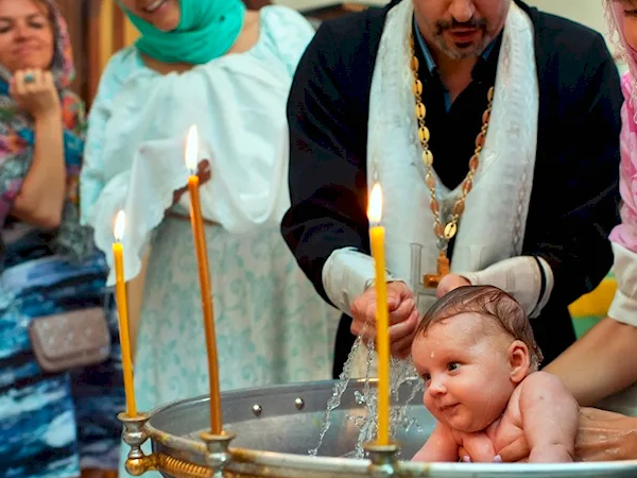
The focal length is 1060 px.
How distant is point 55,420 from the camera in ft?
7.54

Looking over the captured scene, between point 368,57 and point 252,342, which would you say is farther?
point 252,342

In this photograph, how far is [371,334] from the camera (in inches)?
52.8

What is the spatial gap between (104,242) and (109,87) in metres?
0.43

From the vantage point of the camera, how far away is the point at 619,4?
1157mm

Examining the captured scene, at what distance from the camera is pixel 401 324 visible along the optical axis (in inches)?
51.7

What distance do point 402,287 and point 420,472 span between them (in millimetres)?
627

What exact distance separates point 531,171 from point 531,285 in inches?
8.4

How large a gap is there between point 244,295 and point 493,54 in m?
0.74

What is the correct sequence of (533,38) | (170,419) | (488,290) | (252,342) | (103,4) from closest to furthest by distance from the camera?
(170,419), (488,290), (533,38), (252,342), (103,4)

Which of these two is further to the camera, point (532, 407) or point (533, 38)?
point (533, 38)

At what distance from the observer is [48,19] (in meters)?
2.50

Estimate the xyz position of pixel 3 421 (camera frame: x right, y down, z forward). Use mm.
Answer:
(-662, 384, 2261)

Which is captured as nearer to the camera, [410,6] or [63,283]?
[410,6]

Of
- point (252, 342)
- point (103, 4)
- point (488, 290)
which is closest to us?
point (488, 290)

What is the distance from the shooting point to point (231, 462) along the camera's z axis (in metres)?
0.82

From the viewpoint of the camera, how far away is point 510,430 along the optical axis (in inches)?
46.3

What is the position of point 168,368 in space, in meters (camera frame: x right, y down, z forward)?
(-0.30, 0.26, 2.13)

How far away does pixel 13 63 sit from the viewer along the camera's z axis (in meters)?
2.46

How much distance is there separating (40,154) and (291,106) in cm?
89

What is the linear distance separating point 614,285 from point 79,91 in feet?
4.92

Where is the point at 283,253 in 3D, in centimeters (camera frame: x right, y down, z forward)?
(-7, 3, 213)

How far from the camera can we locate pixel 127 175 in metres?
2.11
